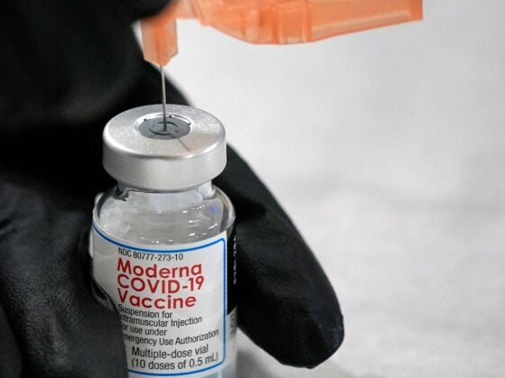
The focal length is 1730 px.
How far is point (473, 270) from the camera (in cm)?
34.2
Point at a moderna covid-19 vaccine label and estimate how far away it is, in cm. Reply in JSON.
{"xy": [169, 303], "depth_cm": 28.9}
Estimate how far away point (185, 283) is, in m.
0.288
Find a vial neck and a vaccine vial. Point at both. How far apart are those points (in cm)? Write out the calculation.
Vial neck: pixel (166, 197), depth ≈ 29.0 cm
Vaccine vial: pixel (169, 253), depth ≈ 28.5 cm
Gap in the image plane ≈ 0.9 cm
Depth gap = 29.0 − 28.5 = 0.5 cm
Distance = √(gap in the image plane² + depth gap²) = √(0.9² + 0.5²) = 1.0 cm
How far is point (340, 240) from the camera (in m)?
0.355
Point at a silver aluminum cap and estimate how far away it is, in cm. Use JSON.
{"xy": [163, 147], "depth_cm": 28.3}
